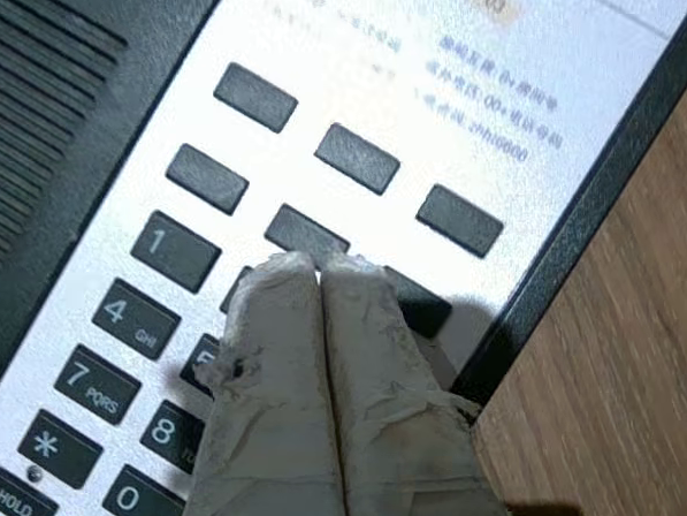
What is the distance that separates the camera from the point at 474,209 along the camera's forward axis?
13.8 centimetres

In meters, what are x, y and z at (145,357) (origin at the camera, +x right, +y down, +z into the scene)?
(-0.038, 0.019, 0.137)

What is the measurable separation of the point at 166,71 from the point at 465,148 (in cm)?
5.6

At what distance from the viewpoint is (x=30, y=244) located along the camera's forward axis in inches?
5.33

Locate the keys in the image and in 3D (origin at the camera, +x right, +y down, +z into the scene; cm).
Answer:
[176, 251], at (-3.1, -0.1, 13.6)

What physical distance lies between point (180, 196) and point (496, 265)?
2.32 inches

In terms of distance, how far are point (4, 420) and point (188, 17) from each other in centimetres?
8.4

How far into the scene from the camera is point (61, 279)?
13.6 centimetres

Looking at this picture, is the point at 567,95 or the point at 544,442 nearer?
the point at 567,95

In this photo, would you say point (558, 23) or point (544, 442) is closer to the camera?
point (558, 23)

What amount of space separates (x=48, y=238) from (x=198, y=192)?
30 millimetres

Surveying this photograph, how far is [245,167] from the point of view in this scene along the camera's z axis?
0.136 metres

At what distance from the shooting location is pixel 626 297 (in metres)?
0.192

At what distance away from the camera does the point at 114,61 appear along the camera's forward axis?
13.5cm

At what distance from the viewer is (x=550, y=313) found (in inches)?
7.52

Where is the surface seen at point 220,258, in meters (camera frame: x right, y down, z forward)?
(-0.023, 0.000, 0.136)

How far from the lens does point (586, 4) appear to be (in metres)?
0.139
